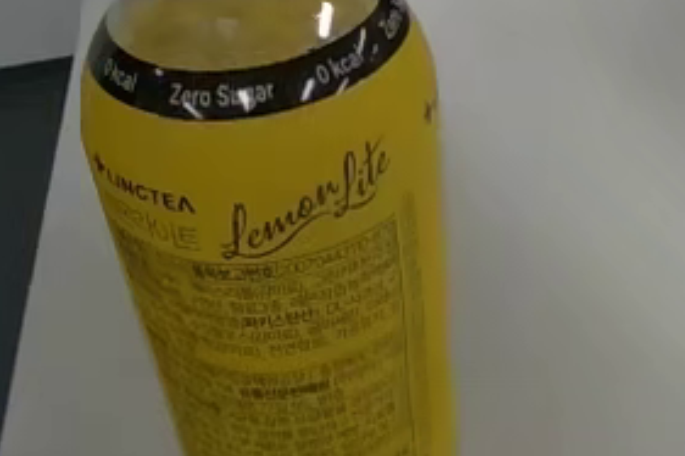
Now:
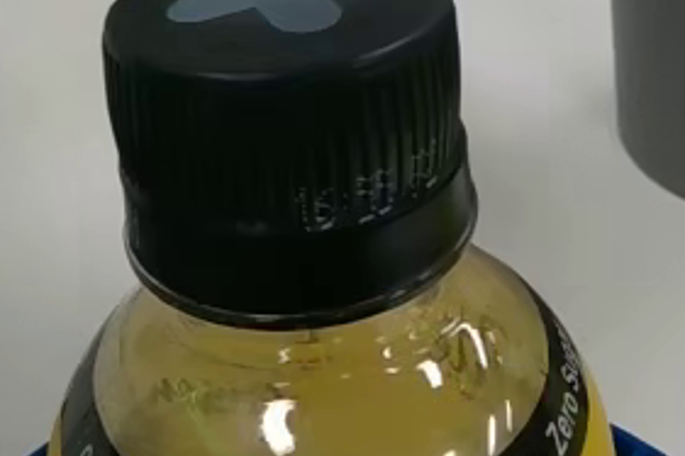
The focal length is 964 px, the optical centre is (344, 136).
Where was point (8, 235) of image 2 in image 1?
out of view
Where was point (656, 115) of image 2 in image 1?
out of view
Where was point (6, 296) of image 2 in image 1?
out of view
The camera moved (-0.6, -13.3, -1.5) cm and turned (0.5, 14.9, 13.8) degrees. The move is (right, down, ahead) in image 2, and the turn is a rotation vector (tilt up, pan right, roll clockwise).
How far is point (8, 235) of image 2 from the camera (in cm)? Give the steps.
In image 1: out of view, so can't triangulate
Depth ≈ 54.9 cm
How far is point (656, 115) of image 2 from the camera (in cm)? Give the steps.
In image 1: out of view, so can't triangulate
Depth ≈ 49.0 cm
